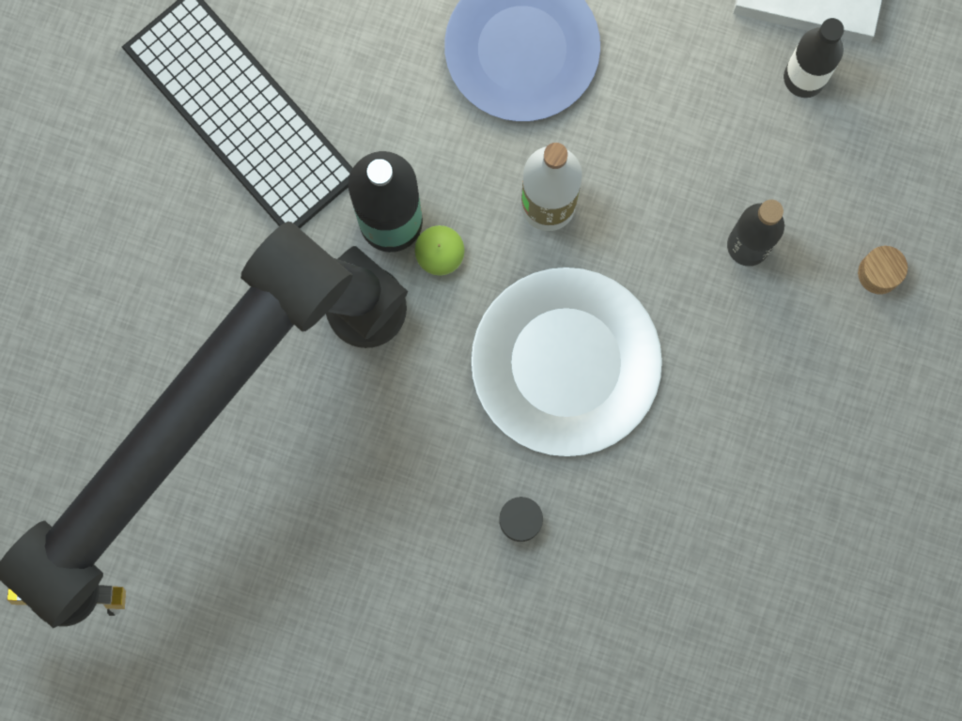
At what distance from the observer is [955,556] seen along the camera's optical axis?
2812 millimetres

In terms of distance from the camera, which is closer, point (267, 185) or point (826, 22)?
point (826, 22)

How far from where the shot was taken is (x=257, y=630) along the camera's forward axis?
280.0 cm

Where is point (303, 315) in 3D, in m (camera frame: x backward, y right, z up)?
(-2.263, -0.193, 0.049)

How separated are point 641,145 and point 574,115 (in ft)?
0.336

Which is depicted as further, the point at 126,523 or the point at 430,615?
the point at 430,615

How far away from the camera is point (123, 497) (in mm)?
2329

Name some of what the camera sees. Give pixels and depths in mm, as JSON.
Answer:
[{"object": "plate", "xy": [522, 54], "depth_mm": 2900}, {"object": "bottle", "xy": [814, 59], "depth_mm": 2741}]

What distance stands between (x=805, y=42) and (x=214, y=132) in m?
0.814

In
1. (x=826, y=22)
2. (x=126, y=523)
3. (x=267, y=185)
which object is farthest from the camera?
(x=267, y=185)

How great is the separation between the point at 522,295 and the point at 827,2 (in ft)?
1.920

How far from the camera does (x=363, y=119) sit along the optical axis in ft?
9.491

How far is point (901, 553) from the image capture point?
9.227ft

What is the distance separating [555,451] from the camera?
9.241 feet

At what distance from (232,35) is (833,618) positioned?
1.151 m

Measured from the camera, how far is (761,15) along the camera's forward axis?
288.9cm

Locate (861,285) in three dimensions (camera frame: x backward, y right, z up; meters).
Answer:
(-2.861, 0.524, 0.103)

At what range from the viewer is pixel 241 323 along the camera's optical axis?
89.85 inches
